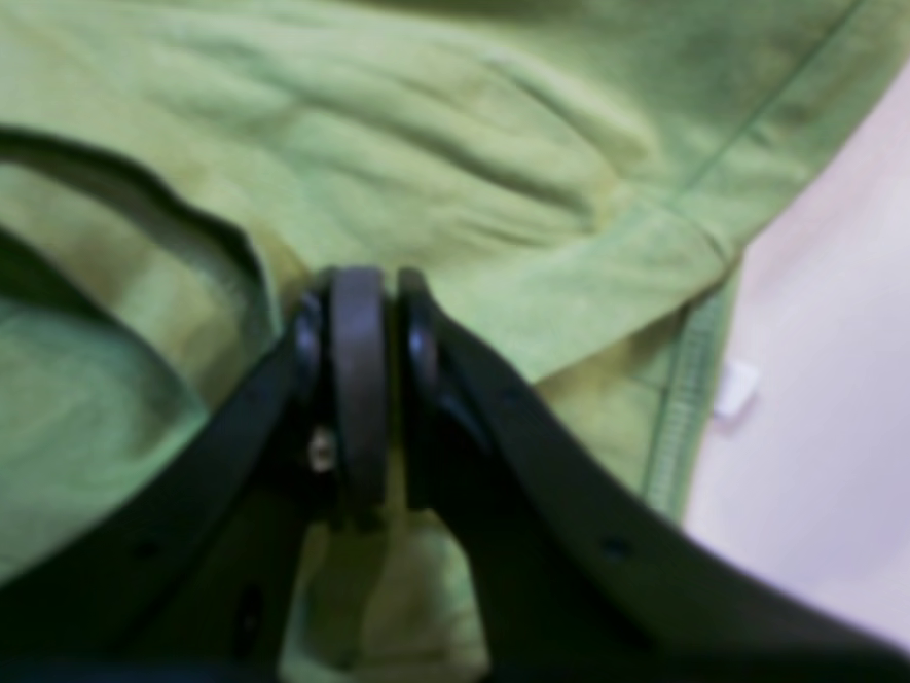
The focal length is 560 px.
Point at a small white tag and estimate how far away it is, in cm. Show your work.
Location: (737, 389)
Endpoints: (728, 423), (744, 361)
Size in the image = sqrt((744 - 728)^2 + (423 - 361)^2) = 64 px
Real size: about 1.5 cm
Distance from the camera = focal length * real size / size in the image = 560 * 1.5 / 64 = 13.1 cm
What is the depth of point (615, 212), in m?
0.12
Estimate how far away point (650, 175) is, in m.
0.12
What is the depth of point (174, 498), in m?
0.06
